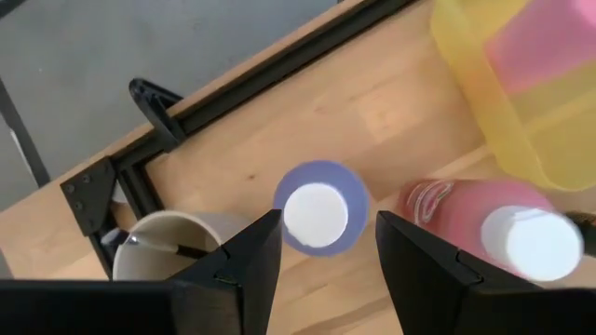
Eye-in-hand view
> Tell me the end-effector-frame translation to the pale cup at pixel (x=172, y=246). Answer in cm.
It's 10.6 centimetres to the left, 7.5 centimetres down and 9.5 centimetres forward.
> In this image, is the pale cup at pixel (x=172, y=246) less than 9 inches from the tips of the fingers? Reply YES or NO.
YES
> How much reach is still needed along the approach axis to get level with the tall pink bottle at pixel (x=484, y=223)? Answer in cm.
Still 2.3 centimetres.
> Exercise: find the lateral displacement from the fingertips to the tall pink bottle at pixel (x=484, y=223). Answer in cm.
Estimate: 7.3 centimetres to the right.
